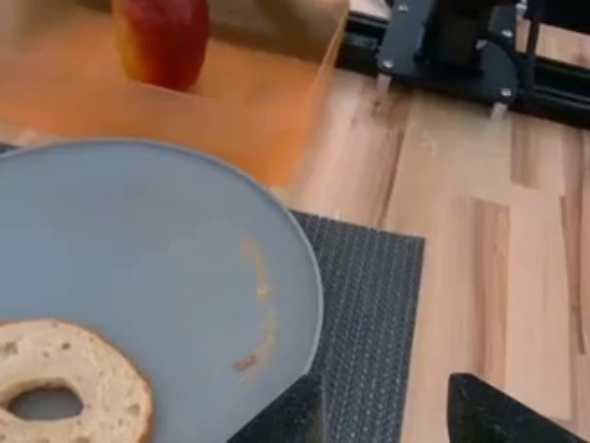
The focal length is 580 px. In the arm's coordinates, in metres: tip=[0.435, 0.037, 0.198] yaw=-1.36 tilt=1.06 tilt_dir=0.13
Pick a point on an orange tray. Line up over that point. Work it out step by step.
Orange tray: pixel (254, 94)
Going straight down, the gripper lands: below the picture
Error right in the picture ≈ -0.055 m
Error up in the picture ≈ 0.392 m
Picture right, in the arm's axes = (cos(yaw), sin(yaw)) = (cos(-1.36), sin(-1.36)) = (0.209, -0.978)
Picture up, in the arm's axes = (-sin(yaw), cos(yaw)) = (0.978, 0.209)
Move = error right · picture right + error up · picture up = -0.055 · (0.209, -0.978) + 0.392 · (0.978, 0.209) = (0.372, 0.136) m
Goal = tip + move = (0.435, 0.037) + (0.372, 0.136) = (0.807, 0.173) m
Distance to move = √(0.372² + 0.136²) = 0.396 m
Already lined up (within 0.02 m)? 0.396 ≥ 0.02, so no
